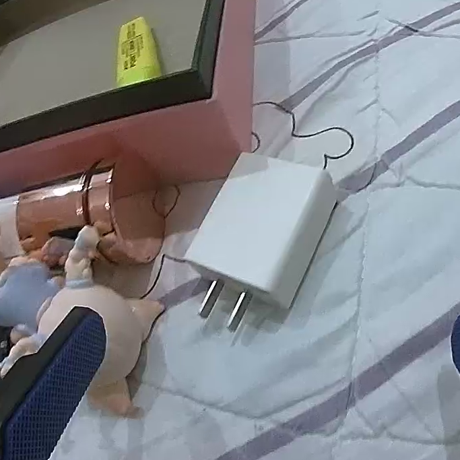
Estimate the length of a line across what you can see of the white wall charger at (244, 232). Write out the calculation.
Physical size ≈ 4.2 cm
Endpoints: (206, 214), (309, 265)
Apparent size = √((309 - 206)² + (265 - 214)²) = 115 px
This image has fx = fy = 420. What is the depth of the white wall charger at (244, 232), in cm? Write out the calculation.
Distance from the camera = focal length · physical size / apparent size = 420 · 4.2 / 115 = 15.3 cm
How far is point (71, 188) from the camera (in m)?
0.15
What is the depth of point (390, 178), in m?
0.16
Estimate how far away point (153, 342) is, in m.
0.15
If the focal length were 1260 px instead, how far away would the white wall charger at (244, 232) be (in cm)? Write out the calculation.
Distance from the camera = focal length · physical size / apparent size = 1260 · 4.2 / 115 = 46.0 cm
